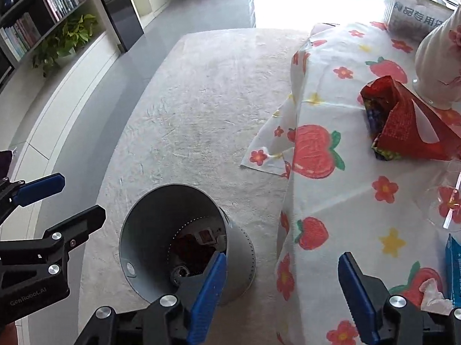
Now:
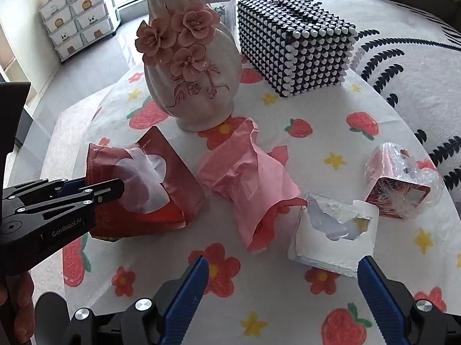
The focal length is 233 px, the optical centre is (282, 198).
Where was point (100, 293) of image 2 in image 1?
[355, 192]
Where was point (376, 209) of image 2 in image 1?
out of view
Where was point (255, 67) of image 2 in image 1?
hidden
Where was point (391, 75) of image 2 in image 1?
out of view
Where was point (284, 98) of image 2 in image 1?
out of view
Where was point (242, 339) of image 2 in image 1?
out of view
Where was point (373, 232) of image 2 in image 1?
out of view
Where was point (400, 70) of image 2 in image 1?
out of view
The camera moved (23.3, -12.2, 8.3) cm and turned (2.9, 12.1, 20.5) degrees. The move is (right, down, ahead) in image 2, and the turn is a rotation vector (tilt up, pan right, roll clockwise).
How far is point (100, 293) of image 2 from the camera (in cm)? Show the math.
Same point in image 1: (355, 192)
Lens distortion: too large to triangulate
Estimated depth ≈ 19.0 cm
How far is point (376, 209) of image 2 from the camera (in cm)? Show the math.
Same point in image 1: out of view, so can't triangulate
Estimated depth ≈ 22.0 cm
